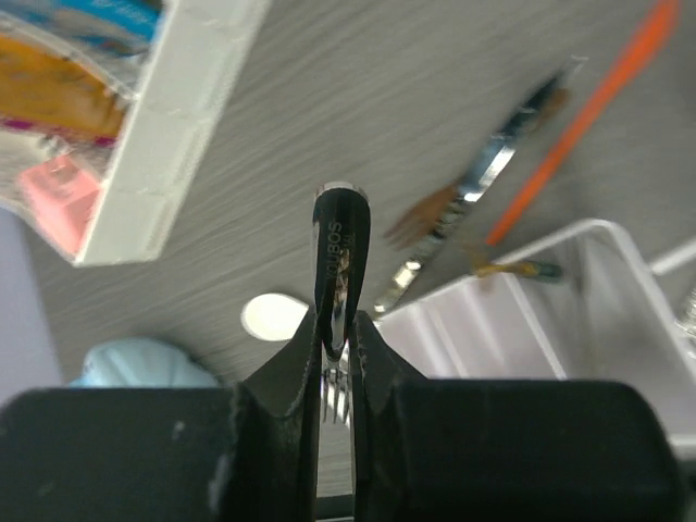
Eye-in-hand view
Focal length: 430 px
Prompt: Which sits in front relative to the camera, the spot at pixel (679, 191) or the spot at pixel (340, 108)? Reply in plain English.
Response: Looking at the spot at pixel (679, 191) and the spot at pixel (340, 108), the camera sits closer to the spot at pixel (679, 191).

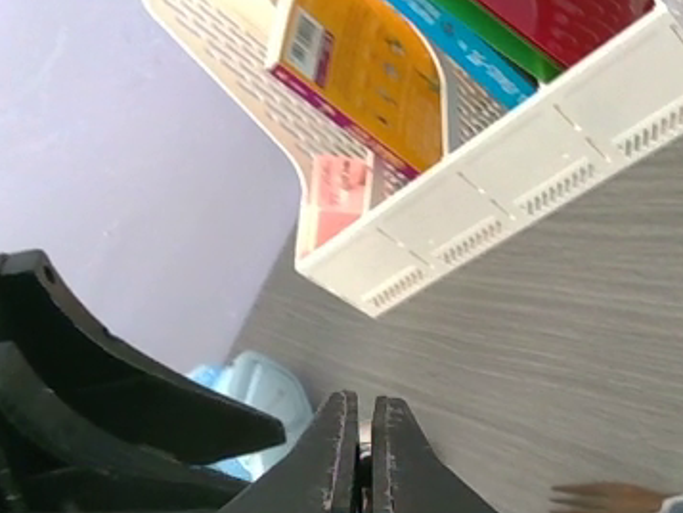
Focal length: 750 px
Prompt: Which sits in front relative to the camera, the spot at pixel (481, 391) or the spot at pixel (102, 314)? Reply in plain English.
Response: Looking at the spot at pixel (481, 391) and the spot at pixel (102, 314), the camera sits closer to the spot at pixel (481, 391).

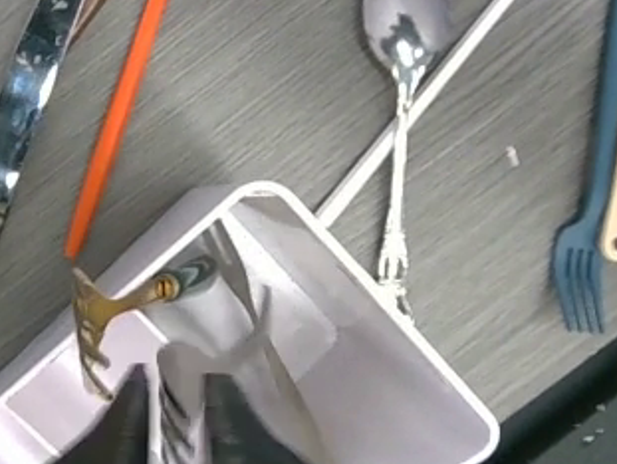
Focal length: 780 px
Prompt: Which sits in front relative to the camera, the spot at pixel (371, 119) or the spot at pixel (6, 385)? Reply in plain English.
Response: Looking at the spot at pixel (371, 119) and the spot at pixel (6, 385), the camera sits closer to the spot at pixel (6, 385).

